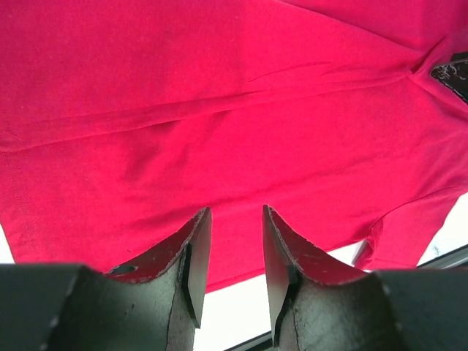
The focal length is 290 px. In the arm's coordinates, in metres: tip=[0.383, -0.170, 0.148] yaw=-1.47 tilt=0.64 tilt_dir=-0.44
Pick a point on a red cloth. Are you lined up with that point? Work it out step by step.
Red cloth: at (150, 112)
Going straight down, the gripper lands at: (185, 152)
Offset right in the picture ≈ -0.028 m
Offset up in the picture ≈ 0.037 m
Picture right, in the arm's axes = (cos(yaw), sin(yaw)) = (cos(-1.47), sin(-1.47)) = (0.101, -0.995)
Picture up, in the arm's axes = (-sin(yaw), cos(yaw)) = (0.995, 0.101)
Move = offset right · picture right + offset up · picture up = -0.028 · (0.101, -0.995) + 0.037 · (0.995, 0.101) = (0.034, 0.032) m
New position = tip + move = (0.383, -0.170) + (0.034, 0.032) = (0.417, -0.138) m
Length of the move = √(0.034² + 0.032²) = 0.047 m
Lined up (within 0.02 m)? 0.047 ≥ 0.02, so no
